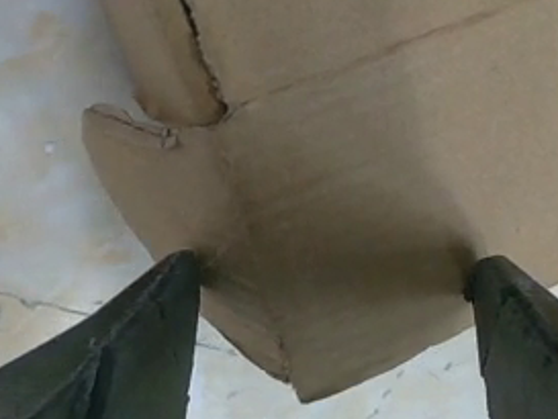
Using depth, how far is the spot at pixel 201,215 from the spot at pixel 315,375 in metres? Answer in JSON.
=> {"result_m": 0.035}
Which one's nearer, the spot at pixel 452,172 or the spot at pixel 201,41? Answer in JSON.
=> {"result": "spot at pixel 201,41"}
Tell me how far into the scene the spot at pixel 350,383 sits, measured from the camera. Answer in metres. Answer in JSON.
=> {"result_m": 0.148}
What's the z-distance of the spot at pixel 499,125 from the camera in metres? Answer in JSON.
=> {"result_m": 0.144}
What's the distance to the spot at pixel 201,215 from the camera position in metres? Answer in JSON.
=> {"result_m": 0.144}
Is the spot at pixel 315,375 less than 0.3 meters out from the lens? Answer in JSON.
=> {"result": true}
